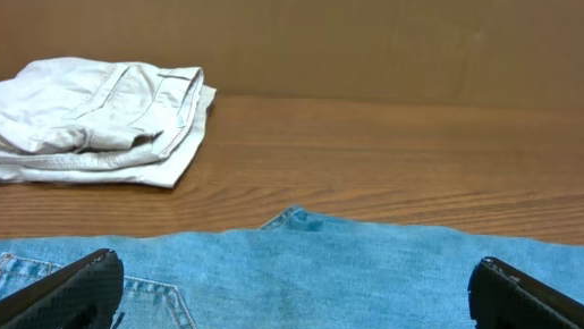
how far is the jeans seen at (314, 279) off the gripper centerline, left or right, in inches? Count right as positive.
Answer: +0.5
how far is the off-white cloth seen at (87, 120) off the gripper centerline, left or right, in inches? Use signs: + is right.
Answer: -9.5
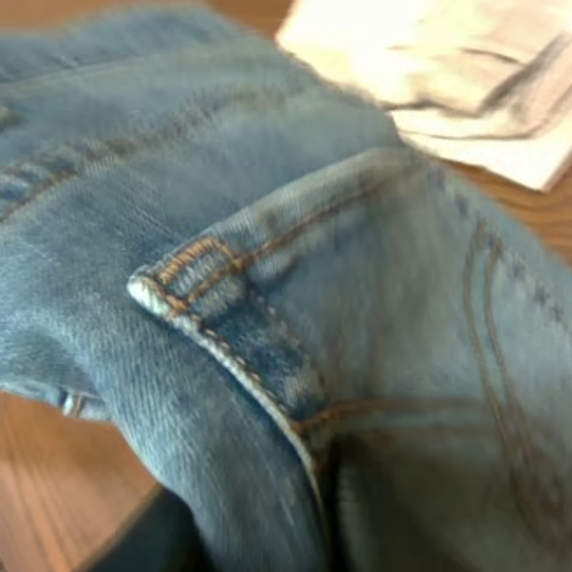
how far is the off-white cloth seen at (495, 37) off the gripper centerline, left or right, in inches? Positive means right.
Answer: +5.8
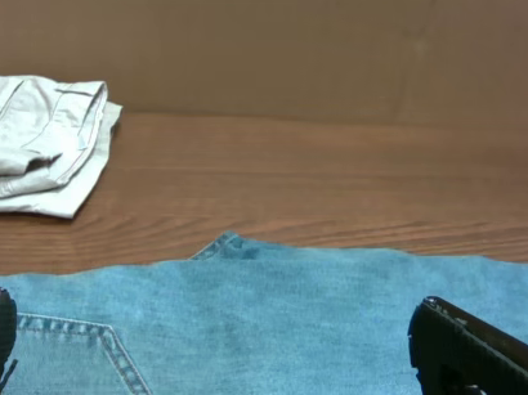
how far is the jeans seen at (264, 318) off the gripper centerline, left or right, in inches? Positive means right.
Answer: +1.4
